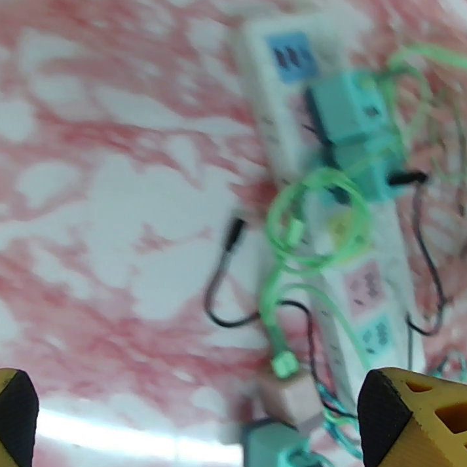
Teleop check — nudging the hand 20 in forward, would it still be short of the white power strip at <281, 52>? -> no
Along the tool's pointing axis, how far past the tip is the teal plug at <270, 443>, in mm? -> Something like 71 mm.
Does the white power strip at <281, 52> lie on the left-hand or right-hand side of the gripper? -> From what I can see, right.
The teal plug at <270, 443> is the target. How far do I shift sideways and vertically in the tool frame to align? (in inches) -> Shift 2.2 in right and 6.8 in down.
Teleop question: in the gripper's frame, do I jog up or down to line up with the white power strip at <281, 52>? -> You'd move up.
